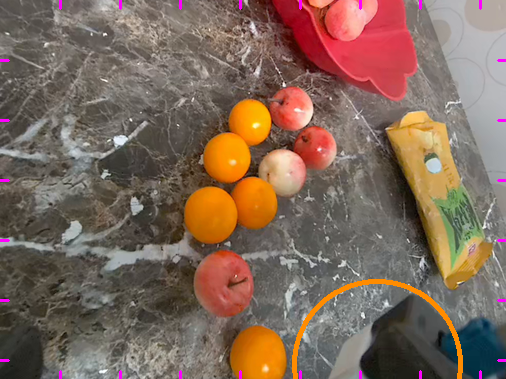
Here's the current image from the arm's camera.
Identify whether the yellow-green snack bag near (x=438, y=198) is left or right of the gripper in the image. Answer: Right
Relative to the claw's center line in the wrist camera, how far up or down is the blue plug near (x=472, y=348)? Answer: 2.3 cm down
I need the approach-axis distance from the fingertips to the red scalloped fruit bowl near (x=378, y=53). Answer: 37.0 cm
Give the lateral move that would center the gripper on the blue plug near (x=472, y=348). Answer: 9.0 cm to the right
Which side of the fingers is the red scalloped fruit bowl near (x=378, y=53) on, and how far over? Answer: 20.9 cm to the right
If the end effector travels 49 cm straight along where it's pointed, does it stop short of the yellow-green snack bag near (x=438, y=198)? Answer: No
